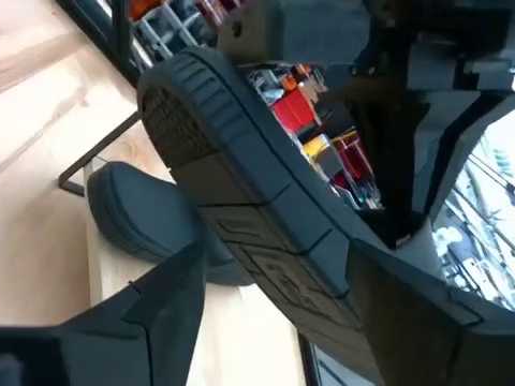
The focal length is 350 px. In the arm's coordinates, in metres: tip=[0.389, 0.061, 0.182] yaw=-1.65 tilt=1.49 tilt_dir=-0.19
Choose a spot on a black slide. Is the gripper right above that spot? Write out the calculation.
Black slide: pixel (284, 223)
Spot straight below the gripper: below the image
Error right in the image ≈ 0.003 m
Error up in the image ≈ 0.019 m
Image right, in the arm's axes = (cos(yaw), sin(yaw)) = (cos(-1.65), sin(-1.65)) = (-0.079, -0.997)
Image up, in the arm's axes = (-sin(yaw), cos(yaw)) = (0.997, -0.079)
Move = error right · image right + error up · image up = 0.003 · (-0.079, -0.997) + 0.019 · (0.997, -0.079) = (0.019, -0.004) m
Target = tip + move = (0.389, 0.061) + (0.019, -0.004) = (0.408, 0.057) m
Distance to move = √(0.019² + (-0.004)²) = 0.019 m
Lined up (within 0.02 m)? 0.019 < 0.02, so yes
